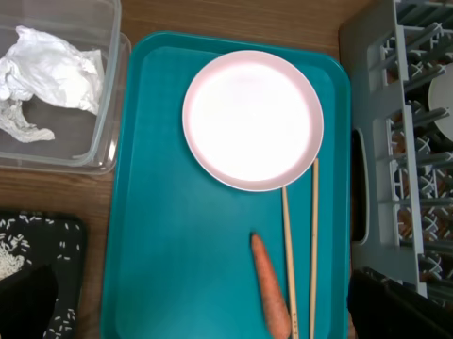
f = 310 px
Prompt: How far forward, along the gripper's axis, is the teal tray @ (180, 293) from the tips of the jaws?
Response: roughly 198 millimeters

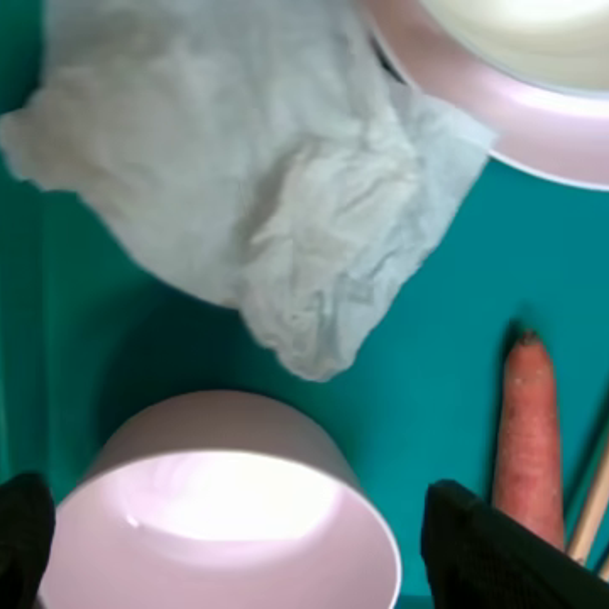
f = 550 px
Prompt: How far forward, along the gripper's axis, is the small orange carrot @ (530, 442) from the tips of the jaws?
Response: roughly 80 millimeters

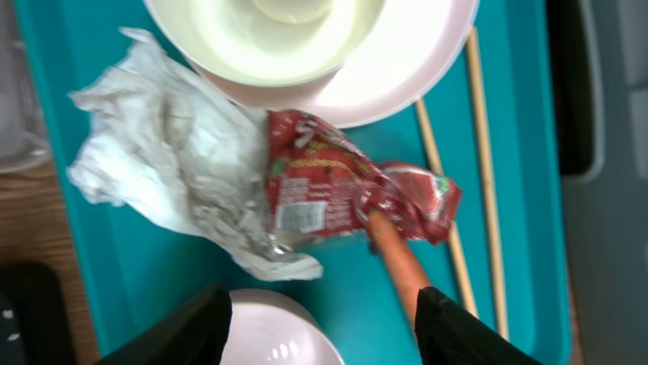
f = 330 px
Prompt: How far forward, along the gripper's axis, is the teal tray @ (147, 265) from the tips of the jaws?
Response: roughly 92 millimeters

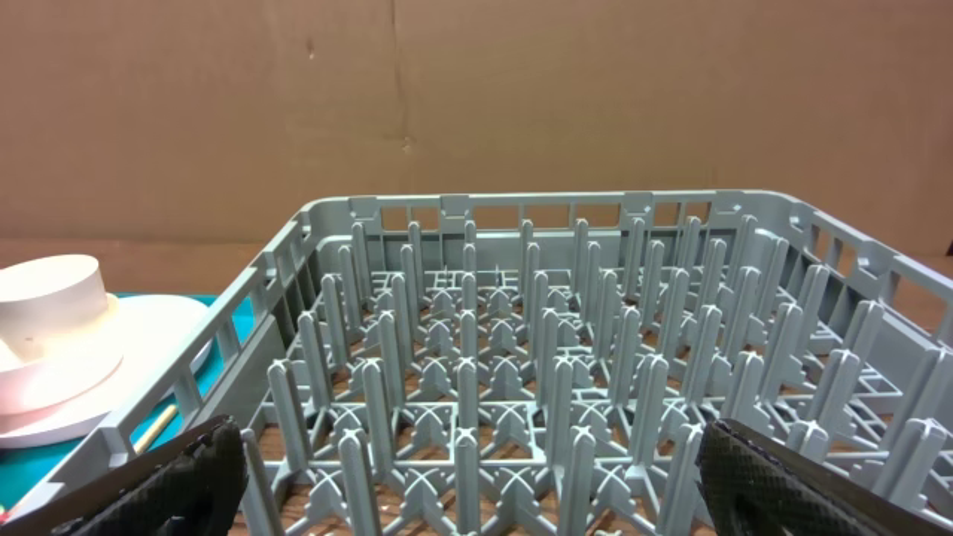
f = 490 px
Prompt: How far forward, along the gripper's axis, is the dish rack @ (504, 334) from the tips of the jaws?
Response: roughly 278 millimeters

